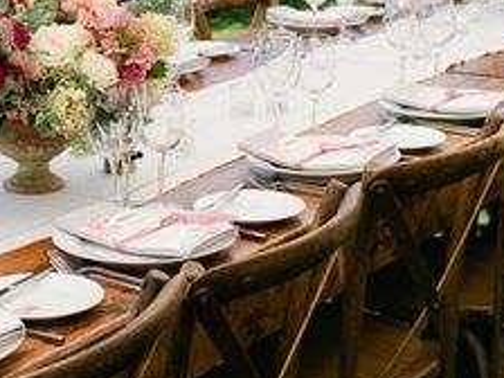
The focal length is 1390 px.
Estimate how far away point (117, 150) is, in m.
2.670
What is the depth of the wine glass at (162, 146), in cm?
273.0
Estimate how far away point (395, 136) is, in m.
3.043
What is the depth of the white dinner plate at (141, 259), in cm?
234.2
